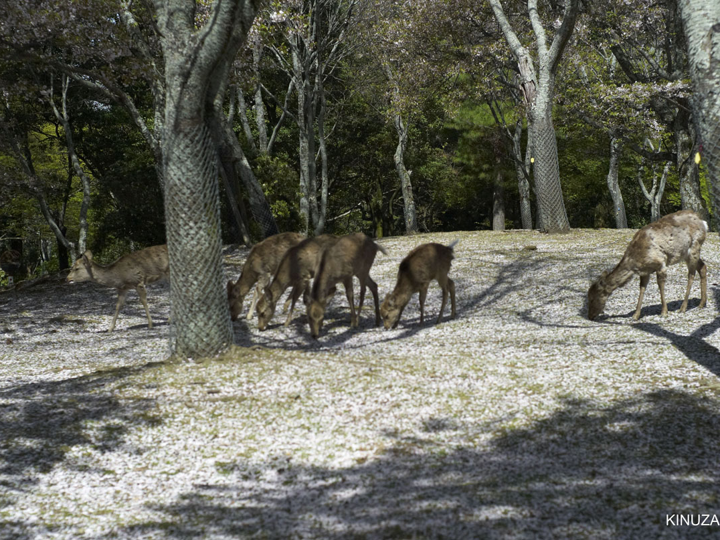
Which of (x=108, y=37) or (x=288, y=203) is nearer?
(x=108, y=37)

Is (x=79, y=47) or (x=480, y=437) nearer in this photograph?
(x=480, y=437)

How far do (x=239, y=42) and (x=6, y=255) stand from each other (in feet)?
85.0

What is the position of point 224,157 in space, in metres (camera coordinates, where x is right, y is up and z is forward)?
(-4.48, 3.72, 23.12)

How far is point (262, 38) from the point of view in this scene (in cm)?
2335

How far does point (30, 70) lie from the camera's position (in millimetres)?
23975

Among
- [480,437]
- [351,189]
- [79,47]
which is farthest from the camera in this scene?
[351,189]

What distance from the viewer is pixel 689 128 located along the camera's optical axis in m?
24.5

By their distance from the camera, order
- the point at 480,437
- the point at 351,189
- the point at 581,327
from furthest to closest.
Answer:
the point at 351,189, the point at 581,327, the point at 480,437

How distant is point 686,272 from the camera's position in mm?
13855

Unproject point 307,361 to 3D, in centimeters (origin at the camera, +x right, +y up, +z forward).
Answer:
(-66, -115, 882)

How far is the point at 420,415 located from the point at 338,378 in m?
1.41

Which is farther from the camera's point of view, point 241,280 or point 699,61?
point 241,280

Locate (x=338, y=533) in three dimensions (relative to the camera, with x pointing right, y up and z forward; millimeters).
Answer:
(-141, -1708, 4528)

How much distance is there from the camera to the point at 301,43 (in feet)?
94.8

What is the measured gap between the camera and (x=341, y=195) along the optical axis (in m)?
43.0

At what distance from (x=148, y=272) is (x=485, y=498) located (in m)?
10.3

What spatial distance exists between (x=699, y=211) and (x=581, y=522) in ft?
67.3

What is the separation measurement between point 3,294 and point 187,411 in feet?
47.4

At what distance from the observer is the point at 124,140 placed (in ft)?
105

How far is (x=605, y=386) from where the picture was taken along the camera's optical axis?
292 inches

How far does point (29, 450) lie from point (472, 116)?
3495 cm

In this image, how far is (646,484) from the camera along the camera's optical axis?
4988mm
